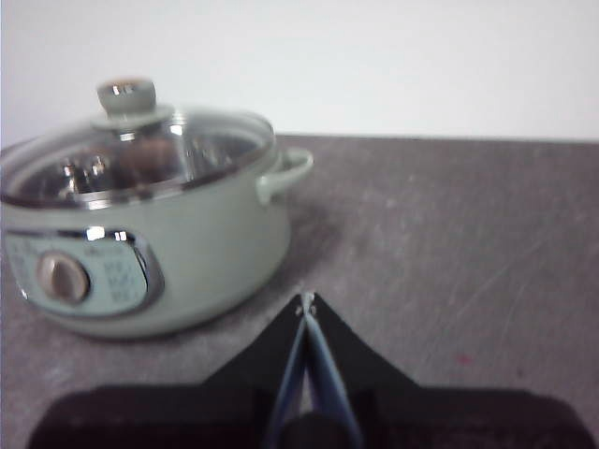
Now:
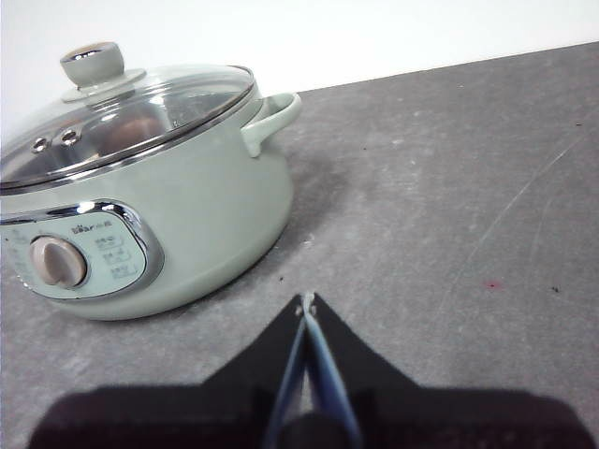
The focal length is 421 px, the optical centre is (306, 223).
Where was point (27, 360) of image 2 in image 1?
[7, 365]
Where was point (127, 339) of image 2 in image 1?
[110, 359]
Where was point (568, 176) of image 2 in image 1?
[542, 265]
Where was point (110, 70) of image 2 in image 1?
[142, 105]
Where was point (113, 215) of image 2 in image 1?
[125, 245]
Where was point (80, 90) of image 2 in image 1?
[110, 119]
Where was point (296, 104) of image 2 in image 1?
[309, 166]
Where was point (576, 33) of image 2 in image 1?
[565, 128]
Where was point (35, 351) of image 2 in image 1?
[16, 357]
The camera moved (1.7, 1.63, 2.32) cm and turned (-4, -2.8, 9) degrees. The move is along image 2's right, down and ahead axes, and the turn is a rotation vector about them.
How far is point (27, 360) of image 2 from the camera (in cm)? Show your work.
Match in image 1: (7, 365)
Lens distortion: small
Without the rotation = (7, 365) rotated by (4, 2.8, -9) degrees = (65, 370)
Disparity in x = 65 - 27 = 38 px
Pixels from centre = 65 - 306 = -241 px
Depth = (focal length * move right - pixels from centre * move ahead) / disparity = (421 * 1.7 - (-241) * 2.32) / 38 = (715.7 - (-559.12)) / 38 = 1274.82 / 38 = 33.5 cm
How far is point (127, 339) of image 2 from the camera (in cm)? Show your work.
Match in image 1: (110, 359)
Lens distortion: small
Without the rotation = (110, 359) rotated by (4, 2.8, -9) degrees = (159, 351)
Disparity in x = 159 - 127 = 32 px
Pixels from centre = 159 - 306 = -147 px
Depth = (focal length * move right - pixels from centre * move ahead) / disparity = (421 * 1.7 - (-147) * 2.32) / 32 = (715.7 - (-341.04)) / 32 = 1056.74 / 32 = 33.0 cm
